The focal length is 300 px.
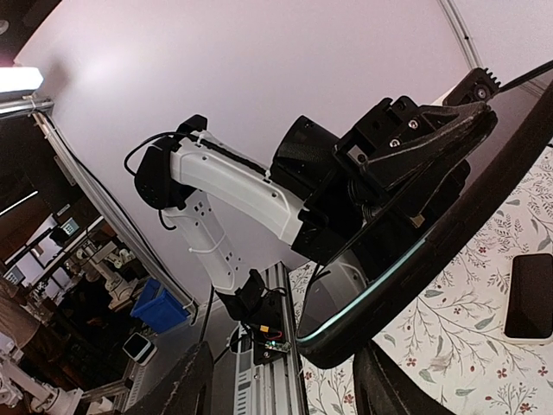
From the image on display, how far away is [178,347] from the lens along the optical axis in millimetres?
697

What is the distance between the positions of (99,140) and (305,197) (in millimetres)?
608

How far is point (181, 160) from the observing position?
334mm

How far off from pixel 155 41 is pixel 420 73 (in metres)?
0.641

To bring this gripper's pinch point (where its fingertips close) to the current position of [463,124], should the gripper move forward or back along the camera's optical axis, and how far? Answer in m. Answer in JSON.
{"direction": "forward", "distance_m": 0.021}

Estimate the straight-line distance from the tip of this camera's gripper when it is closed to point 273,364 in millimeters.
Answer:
463

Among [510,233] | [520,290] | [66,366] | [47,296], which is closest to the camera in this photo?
[520,290]

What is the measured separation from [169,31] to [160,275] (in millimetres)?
630

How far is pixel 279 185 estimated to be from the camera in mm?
313

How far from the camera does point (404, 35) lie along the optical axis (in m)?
0.586

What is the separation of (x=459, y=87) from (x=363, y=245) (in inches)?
6.07

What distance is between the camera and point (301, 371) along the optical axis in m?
0.444

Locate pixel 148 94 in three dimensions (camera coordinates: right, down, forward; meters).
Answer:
(-0.304, -0.261, 0.611)

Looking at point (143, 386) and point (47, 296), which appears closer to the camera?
point (143, 386)

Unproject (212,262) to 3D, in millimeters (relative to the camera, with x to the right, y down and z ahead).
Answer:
(-107, 92, 471)

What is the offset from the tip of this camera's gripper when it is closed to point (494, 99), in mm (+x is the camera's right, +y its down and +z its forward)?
(114, -109, 27)

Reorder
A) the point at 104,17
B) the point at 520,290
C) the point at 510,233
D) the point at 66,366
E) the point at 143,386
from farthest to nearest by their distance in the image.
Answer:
the point at 66,366
the point at 143,386
the point at 104,17
the point at 510,233
the point at 520,290

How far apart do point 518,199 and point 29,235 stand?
5217 mm

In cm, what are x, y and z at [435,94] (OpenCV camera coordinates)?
(40.1, -28.5, 64.3)

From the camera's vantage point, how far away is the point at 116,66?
22.69 inches

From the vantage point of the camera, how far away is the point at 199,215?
43.2 centimetres

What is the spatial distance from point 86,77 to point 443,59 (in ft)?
2.959

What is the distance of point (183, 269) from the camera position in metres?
0.779

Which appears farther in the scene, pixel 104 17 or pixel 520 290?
pixel 104 17

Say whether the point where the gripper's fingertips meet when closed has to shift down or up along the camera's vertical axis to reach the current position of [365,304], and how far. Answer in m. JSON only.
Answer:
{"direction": "up", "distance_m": 0.025}

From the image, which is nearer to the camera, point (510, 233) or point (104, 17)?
point (510, 233)

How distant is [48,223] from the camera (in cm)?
351.7
